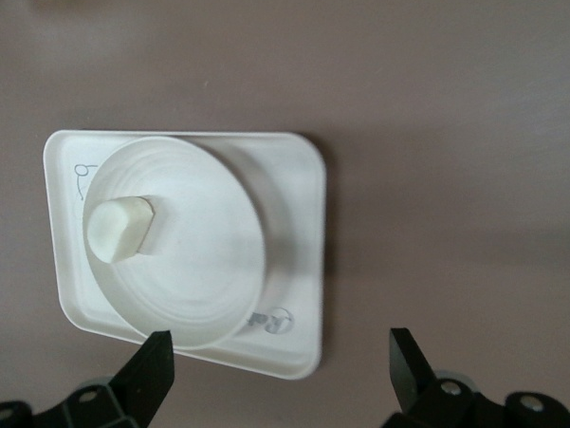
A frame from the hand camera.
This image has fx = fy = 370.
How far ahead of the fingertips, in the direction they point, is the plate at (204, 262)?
185 millimeters
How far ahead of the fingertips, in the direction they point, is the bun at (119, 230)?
176 millimeters
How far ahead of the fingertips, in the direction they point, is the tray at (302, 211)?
149 millimeters
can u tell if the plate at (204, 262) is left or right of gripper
left
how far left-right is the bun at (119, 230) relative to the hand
left: 158 millimeters
